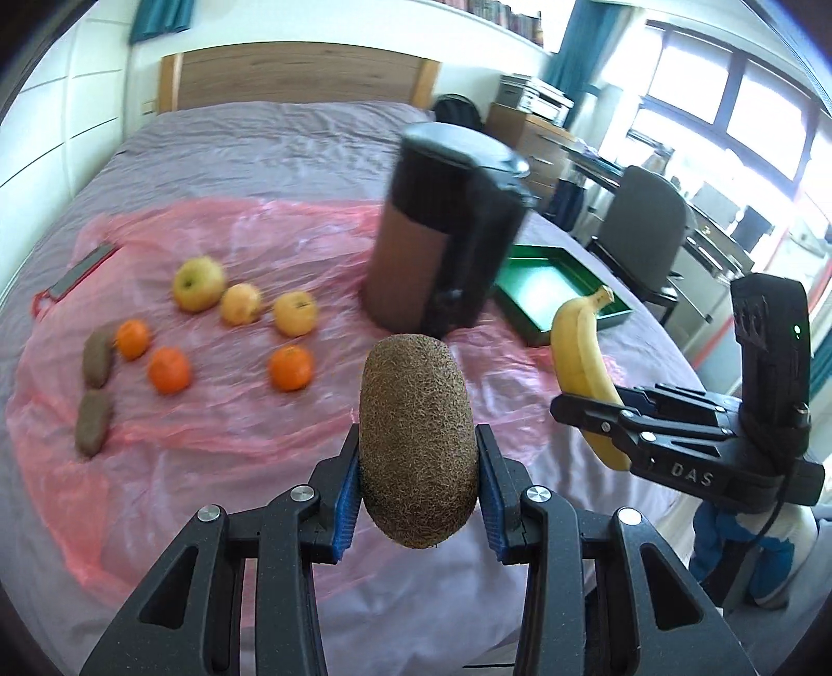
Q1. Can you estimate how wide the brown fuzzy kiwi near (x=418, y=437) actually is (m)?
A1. about 0.037 m

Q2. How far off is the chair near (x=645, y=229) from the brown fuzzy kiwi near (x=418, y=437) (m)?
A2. about 1.379 m

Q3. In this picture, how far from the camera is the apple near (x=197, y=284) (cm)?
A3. about 30.3 cm

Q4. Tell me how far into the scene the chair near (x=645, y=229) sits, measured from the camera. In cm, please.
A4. about 97.8 cm

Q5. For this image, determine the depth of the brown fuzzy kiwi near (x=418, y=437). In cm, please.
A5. about 9.2 cm

